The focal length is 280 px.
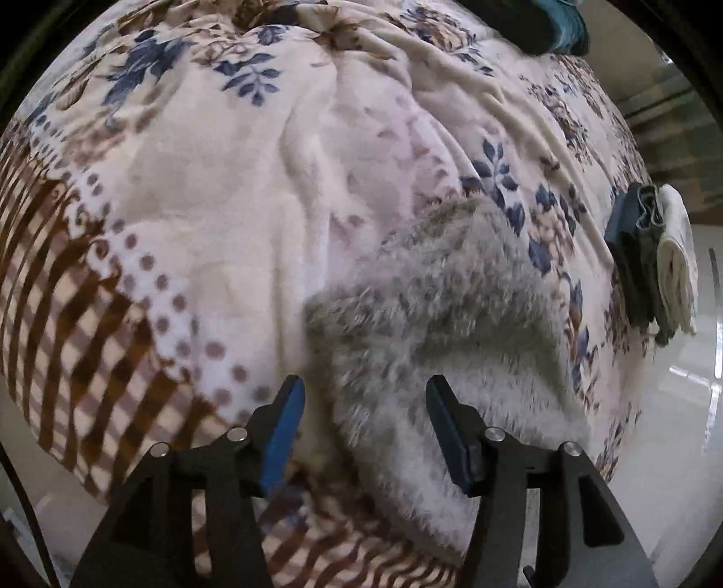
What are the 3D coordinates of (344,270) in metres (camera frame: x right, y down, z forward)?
(-0.012, -0.023, 0.177)

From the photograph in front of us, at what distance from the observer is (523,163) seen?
24.6 cm

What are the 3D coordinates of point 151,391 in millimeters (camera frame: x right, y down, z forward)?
(-126, 50, 122)

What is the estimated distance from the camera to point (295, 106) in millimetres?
161

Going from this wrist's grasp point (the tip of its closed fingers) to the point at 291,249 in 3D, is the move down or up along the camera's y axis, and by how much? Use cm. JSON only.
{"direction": "up", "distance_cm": 7.0}

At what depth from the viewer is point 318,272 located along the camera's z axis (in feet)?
0.556

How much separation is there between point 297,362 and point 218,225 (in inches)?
3.81

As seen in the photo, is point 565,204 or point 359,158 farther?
point 565,204

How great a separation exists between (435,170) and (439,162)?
0.011 m

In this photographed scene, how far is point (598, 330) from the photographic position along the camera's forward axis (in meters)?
0.305

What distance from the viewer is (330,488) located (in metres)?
0.156

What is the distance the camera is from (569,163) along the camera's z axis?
29.0 centimetres

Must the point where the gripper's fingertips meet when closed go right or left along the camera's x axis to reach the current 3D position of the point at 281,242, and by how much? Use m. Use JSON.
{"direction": "left", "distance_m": 0.050}

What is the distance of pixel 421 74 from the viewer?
0.201 meters

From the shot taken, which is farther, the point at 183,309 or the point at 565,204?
the point at 565,204

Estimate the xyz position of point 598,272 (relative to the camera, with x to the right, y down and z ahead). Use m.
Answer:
(0.366, -0.053, 0.309)

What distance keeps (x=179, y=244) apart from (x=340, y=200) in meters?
0.110

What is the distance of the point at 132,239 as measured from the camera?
0.124m

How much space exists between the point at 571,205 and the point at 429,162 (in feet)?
0.803

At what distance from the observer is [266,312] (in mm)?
154

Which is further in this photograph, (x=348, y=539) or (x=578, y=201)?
(x=578, y=201)

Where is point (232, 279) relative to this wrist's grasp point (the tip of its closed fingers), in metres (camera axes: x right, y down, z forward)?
(-0.076, -0.051, 0.017)

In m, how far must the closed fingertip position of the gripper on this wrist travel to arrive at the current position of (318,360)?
0.039

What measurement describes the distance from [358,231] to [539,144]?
0.909 ft

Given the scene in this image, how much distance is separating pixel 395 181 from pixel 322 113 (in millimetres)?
79
